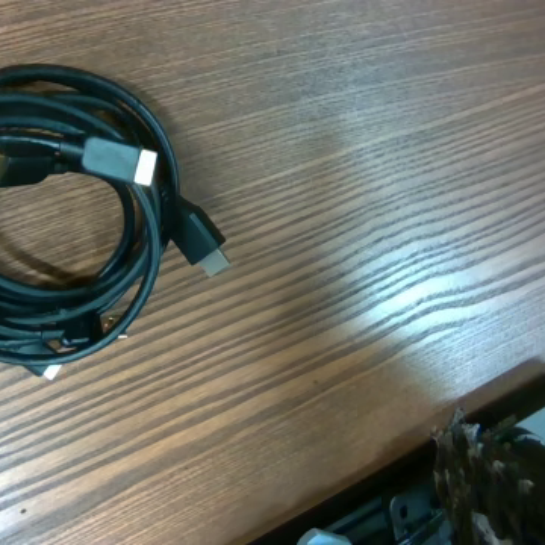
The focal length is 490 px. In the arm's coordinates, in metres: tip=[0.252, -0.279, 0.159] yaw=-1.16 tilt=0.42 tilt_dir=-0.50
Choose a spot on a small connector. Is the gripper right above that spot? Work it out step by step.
Small connector: pixel (197, 236)
Spot straight below the gripper: (106, 283)
Gap right in the picture ~ 0.040 m
Gap up in the picture ~ 0.023 m
Picture right, in the arm's axes = (cos(yaw), sin(yaw)) = (cos(-1.16), sin(-1.16)) = (0.399, -0.917)
Picture up, in the arm's axes = (-sin(yaw), cos(yaw)) = (0.917, 0.399)
Move = gap right * picture right + gap up * picture up = 0.040 * (0.399, -0.917) + 0.023 * (0.917, 0.399) = (0.037, -0.028) m
New position = tip + move = (0.252, -0.279) + (0.037, -0.028) = (0.289, -0.307) m
Distance to move = sqrt(0.037**2 + (-0.028)**2) = 0.046 m
Lined up (within 0.02 m)? 0.046 >= 0.02, so no
